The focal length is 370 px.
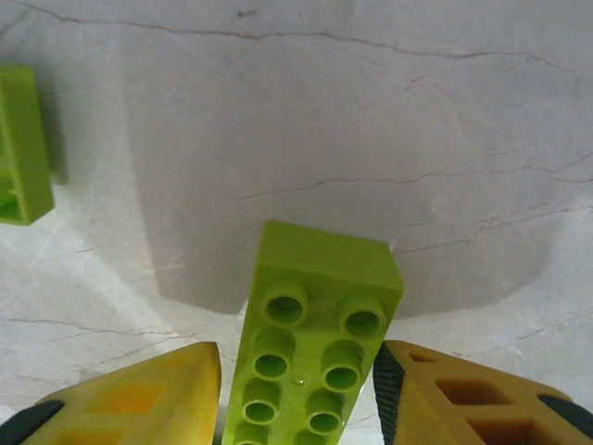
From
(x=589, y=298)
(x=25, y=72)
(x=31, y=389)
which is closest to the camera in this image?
(x=25, y=72)

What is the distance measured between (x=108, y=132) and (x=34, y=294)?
2.21 inches

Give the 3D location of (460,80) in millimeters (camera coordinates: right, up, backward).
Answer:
(35, 30, -74)

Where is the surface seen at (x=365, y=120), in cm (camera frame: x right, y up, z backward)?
(1.6, 2.2, -7.9)

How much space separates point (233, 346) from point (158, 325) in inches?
0.90

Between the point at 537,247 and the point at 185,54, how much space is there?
0.094 metres

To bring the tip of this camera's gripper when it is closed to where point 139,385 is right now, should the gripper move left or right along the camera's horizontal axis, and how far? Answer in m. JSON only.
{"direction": "left", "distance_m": 0.031}

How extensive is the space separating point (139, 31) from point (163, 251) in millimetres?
51

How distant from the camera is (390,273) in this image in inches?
3.06

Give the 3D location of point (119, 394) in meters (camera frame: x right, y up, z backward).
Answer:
(-0.033, -0.033, -0.069)

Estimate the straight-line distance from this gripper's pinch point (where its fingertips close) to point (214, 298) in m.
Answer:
0.028

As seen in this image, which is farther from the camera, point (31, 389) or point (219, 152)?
point (31, 389)

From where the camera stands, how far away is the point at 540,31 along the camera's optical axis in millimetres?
70

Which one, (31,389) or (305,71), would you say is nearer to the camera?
(305,71)

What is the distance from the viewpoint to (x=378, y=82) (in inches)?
2.96

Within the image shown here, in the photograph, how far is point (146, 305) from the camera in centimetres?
10.3

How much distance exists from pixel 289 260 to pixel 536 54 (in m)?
0.064

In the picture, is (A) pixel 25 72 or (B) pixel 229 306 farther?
(B) pixel 229 306

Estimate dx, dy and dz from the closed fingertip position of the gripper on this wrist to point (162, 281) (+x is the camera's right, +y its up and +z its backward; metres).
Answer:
(-0.037, 0.019, -0.007)

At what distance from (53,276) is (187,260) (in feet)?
0.128

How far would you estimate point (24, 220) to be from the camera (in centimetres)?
7.5

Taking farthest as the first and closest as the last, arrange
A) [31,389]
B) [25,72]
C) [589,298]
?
[31,389]
[589,298]
[25,72]

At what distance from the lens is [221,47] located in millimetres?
73

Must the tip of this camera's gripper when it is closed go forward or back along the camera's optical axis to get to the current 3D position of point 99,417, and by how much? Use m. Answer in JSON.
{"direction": "back", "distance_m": 0.035}

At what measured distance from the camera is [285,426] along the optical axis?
0.302 feet

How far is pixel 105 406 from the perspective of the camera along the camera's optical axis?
0.213 ft

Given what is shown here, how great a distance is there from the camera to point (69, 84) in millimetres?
77
